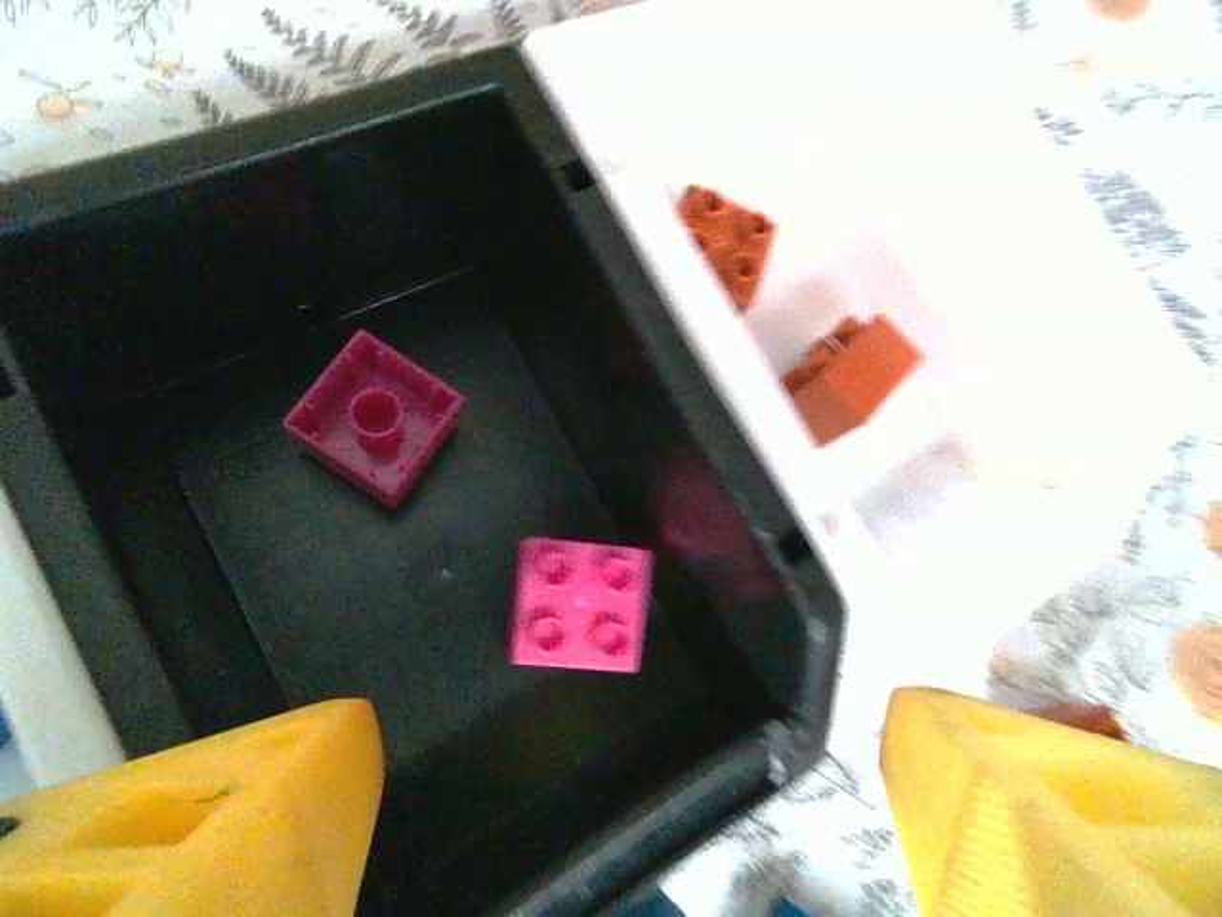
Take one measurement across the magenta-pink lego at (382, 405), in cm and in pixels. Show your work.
Physical span ≈ 3.3 cm
Edges: (336, 471), (413, 362)
Span in pixels = √((413 − 336)² + (471 − 362)²) = 133 px
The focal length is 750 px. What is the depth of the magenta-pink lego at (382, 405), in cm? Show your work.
Distance from the camera = focal length × physical span ÷ span in pixels = 750 × 3.3 ÷ 133 = 18.6 cm
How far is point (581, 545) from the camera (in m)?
0.194
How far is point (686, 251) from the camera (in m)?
0.159
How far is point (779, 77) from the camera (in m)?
0.217
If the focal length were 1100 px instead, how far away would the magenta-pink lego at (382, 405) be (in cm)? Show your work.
Distance from the camera = focal length × physical span ÷ span in pixels = 1100 × 3.3 ÷ 133 = 27.3 cm
